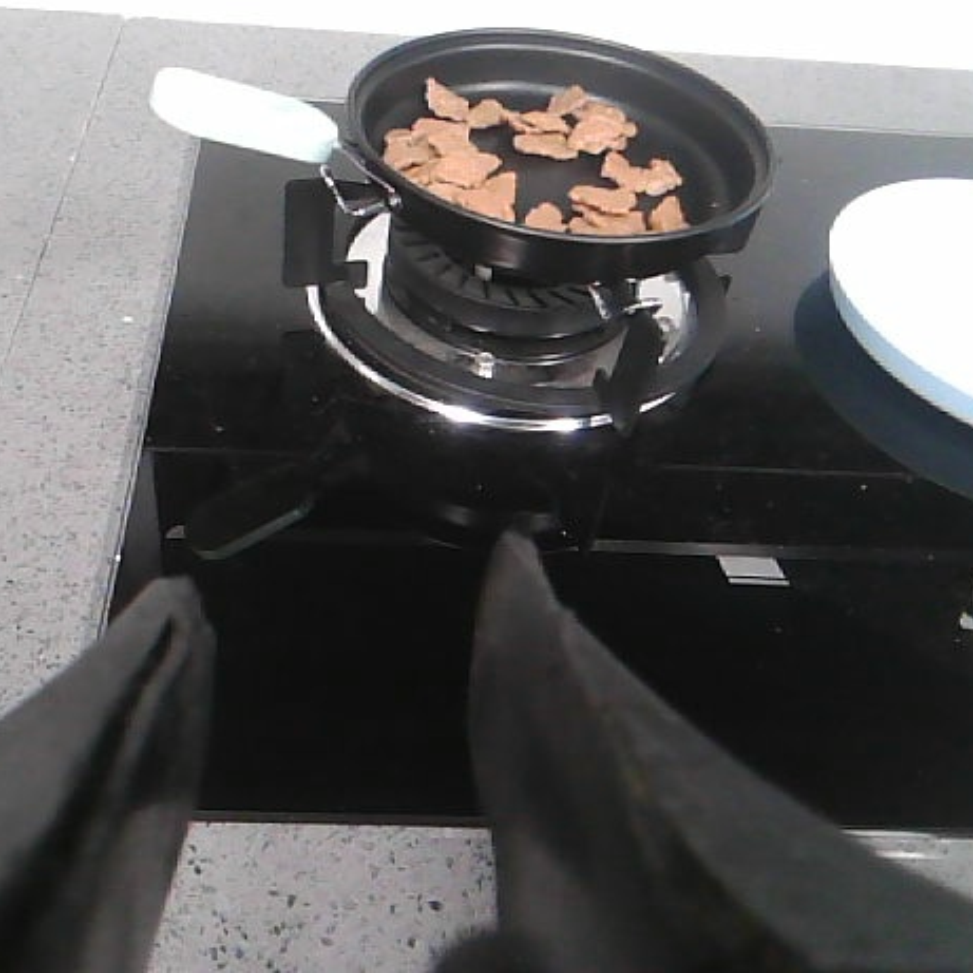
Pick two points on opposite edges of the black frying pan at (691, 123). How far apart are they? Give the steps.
Actual size ≈ 21.3 cm
Opposite edges: (157, 78), (762, 199)
Size in the image = √((762 − 157)² + (199 − 78)²) = 617 px
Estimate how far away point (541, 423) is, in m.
0.394
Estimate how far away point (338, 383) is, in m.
0.412
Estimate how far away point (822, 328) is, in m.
0.461
